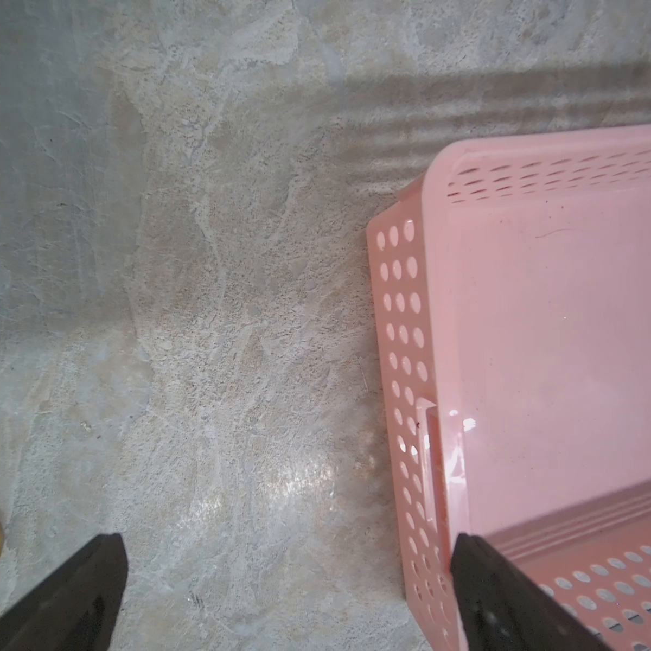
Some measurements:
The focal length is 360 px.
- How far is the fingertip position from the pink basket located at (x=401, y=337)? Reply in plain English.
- Straight-line range from the fingertips to the pink basket located at (x=401, y=337): 0.115m.
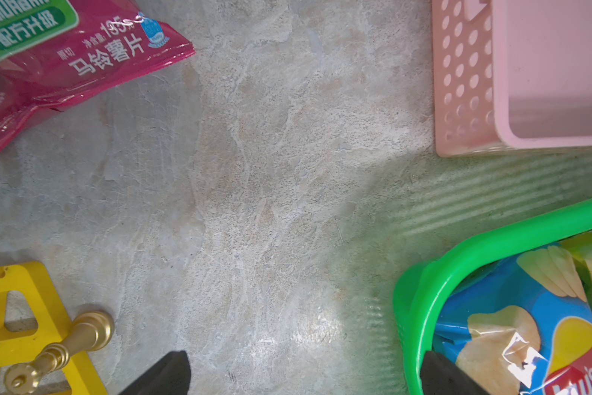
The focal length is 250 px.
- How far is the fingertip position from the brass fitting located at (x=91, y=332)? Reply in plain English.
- Straight-line range from the fingertips to the brass fitting located at (x=91, y=332): 0.196m.
